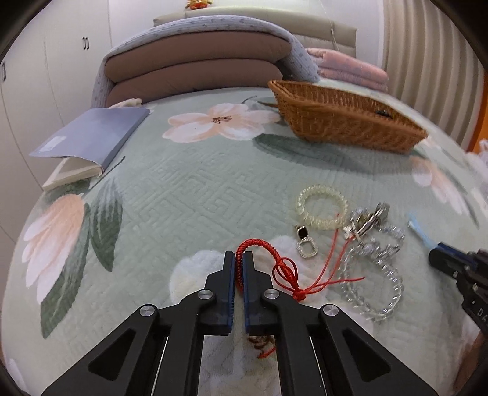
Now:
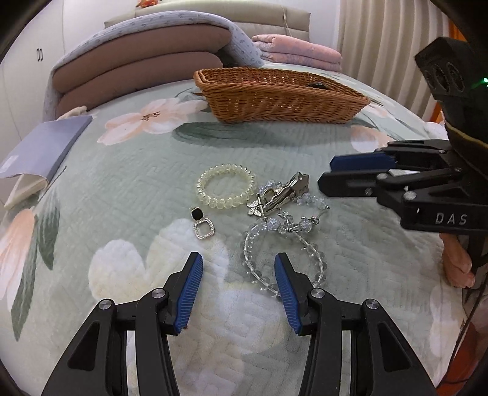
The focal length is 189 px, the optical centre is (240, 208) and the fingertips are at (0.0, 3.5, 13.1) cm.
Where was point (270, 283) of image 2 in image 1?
[364, 302]
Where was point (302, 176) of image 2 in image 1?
[385, 206]
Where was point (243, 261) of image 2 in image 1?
[342, 281]
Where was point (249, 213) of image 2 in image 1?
[345, 237]
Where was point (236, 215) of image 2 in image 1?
[334, 237]
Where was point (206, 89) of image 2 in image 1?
[296, 105]
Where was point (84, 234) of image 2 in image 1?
[160, 238]
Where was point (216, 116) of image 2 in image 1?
[295, 132]
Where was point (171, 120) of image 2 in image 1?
[247, 128]
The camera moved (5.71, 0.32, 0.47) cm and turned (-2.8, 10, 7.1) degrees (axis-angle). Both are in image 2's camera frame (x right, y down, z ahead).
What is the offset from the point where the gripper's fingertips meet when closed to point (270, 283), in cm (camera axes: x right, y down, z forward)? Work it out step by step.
Same point in image 1: (364, 302)
Lens distortion: too large to triangulate
Depth by eye ≈ 11.4 cm
Right of the camera ≈ 1.9 cm
Down from the camera ≈ 4.8 cm
Offset = (right, down, depth) - fingertips = (1.9, 4.8, 11.4) - (0.0, 3.5, 13.1) = (1.9, 1.3, -1.7) cm
Would the fingertips close on that exact spot? yes
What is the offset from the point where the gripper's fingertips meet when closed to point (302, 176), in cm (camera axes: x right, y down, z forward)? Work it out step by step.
Same point in image 1: (385, 206)
Lens distortion: too large to triangulate
Depth by eye ≈ 15.8 cm
Right of the camera ≈ 5.5 cm
Down from the camera ≈ -2.8 cm
Offset = (right, down, depth) - fingertips = (5.5, -2.8, 15.8) - (0.0, 3.5, 13.1) = (5.5, -6.3, 2.7) cm
Would the fingertips close on that exact spot? no
